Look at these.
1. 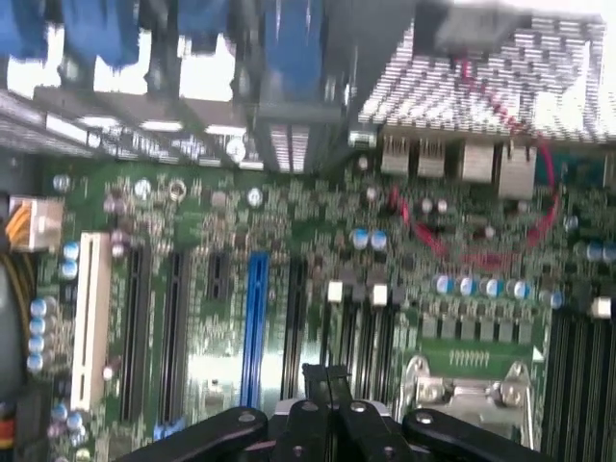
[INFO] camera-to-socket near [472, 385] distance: 201 millimeters
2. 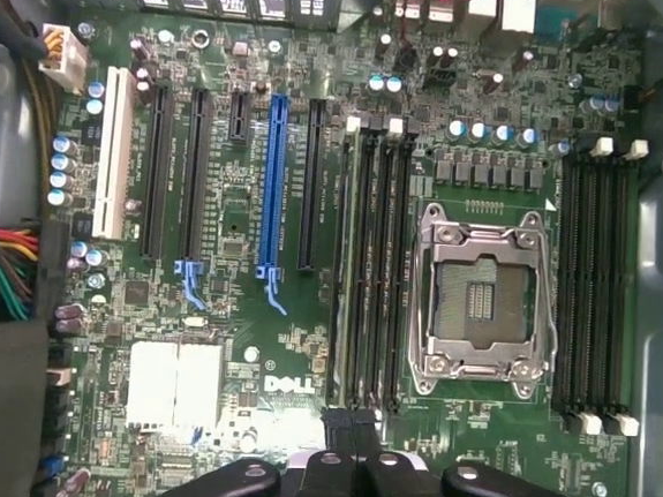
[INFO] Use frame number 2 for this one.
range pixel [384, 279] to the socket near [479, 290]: 52 millimeters
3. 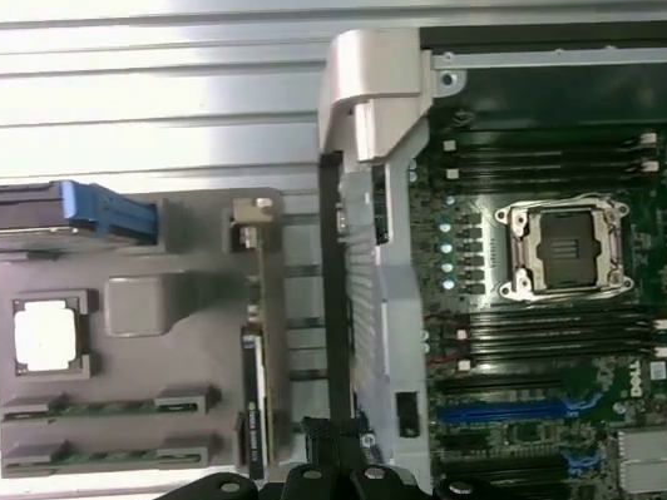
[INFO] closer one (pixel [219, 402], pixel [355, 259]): pixel [355, 259]
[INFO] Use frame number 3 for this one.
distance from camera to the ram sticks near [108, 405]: 354 millimeters
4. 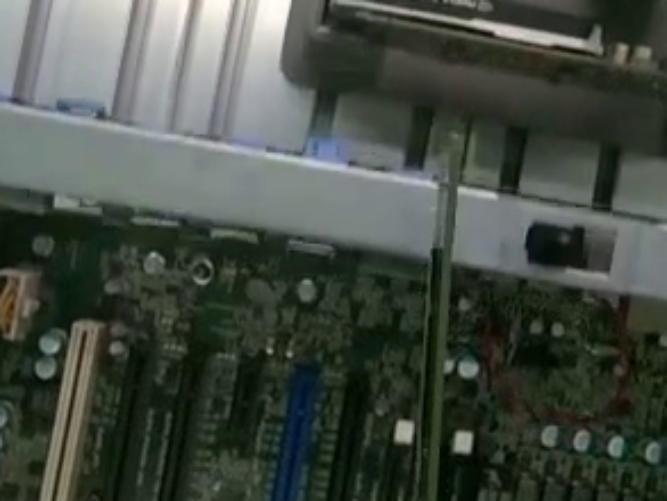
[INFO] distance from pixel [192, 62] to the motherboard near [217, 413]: 138 millimeters
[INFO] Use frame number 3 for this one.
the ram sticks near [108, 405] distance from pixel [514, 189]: 342 millimeters
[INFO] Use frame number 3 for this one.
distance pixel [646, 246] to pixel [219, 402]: 343 millimeters
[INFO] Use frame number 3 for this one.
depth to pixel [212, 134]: 378 millimeters
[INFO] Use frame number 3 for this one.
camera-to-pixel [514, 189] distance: 375 millimeters
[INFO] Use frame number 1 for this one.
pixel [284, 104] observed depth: 92 millimeters
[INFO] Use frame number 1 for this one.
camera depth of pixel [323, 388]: 116 millimeters
